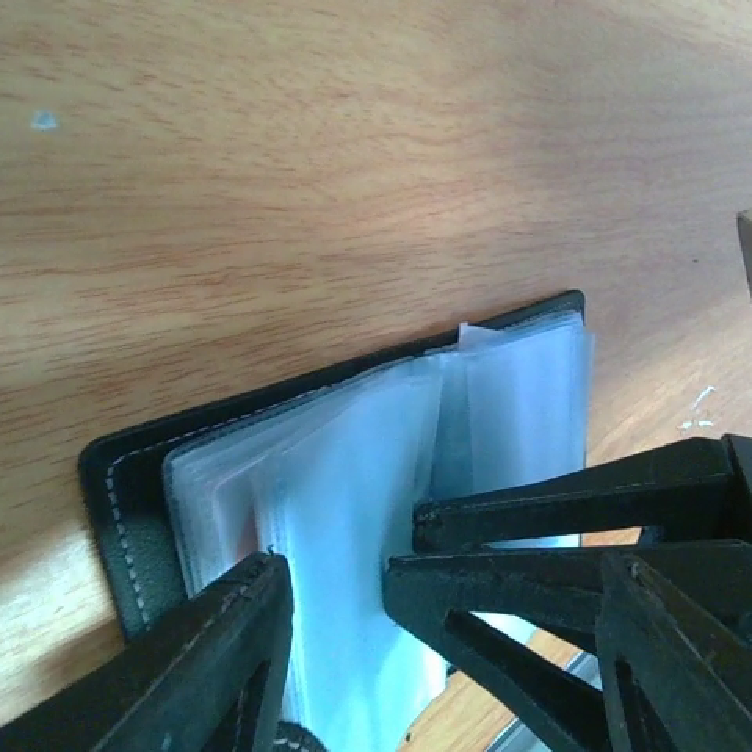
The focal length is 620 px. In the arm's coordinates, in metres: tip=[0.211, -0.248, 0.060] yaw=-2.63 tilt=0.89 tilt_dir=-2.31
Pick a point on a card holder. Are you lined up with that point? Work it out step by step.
Card holder: at (122, 462)
Going straight down, the gripper lands at: (312, 524)
Error right in the image ~ -0.027 m
Error up in the image ~ 0.016 m
Image right, in the arm's axes = (cos(yaw), sin(yaw)) = (cos(-2.63), sin(-2.63)) = (-0.872, -0.490)
Image up, in the arm's axes = (-sin(yaw), cos(yaw)) = (0.490, -0.872)
Move = error right * image right + error up * image up = -0.027 * (-0.872, -0.490) + 0.016 * (0.490, -0.872) = (0.031, -0.001) m
Target = tip + move = (0.211, -0.248) + (0.031, -0.001) = (0.242, -0.249) m
Length of the move = sqrt(0.031**2 + (-0.001)**2) = 0.031 m
Lined up (within 0.02 m)? 0.031 >= 0.02, so no
